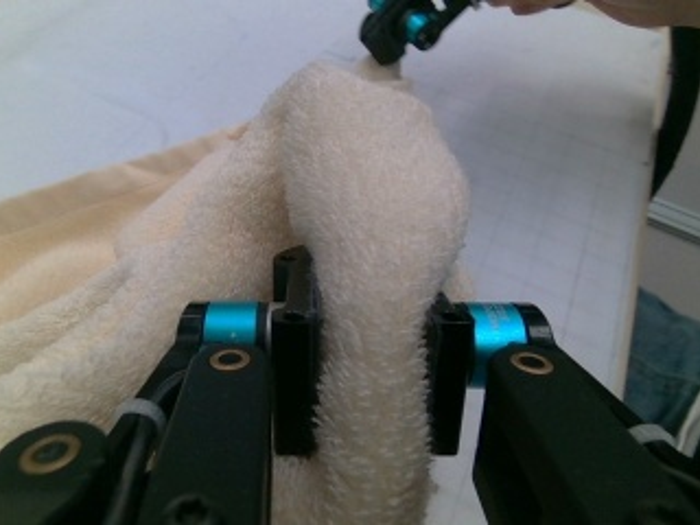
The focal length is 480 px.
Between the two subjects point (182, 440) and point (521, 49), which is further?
point (521, 49)

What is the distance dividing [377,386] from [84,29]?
41.9 cm

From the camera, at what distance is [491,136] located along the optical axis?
339 mm

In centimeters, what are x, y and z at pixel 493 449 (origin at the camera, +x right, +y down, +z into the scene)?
(2.2, 2.9, 7.4)

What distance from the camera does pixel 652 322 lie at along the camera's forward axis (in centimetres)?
34.9

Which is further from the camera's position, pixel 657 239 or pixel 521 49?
pixel 657 239

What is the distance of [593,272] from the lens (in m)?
0.27

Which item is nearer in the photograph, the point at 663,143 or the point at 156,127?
the point at 156,127

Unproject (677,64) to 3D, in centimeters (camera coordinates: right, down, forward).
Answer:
(25.2, -15.4, 39.1)

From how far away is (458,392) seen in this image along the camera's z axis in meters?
0.08

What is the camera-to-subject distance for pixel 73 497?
0.05 metres

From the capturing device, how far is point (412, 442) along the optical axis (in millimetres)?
83

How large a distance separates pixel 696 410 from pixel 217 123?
346 millimetres

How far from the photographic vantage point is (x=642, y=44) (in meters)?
0.45

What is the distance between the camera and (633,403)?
31.0 cm

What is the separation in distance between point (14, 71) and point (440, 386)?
0.39 metres

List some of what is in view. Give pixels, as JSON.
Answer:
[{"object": "towel", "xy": [368, 272]}]

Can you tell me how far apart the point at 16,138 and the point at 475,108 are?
31.5cm
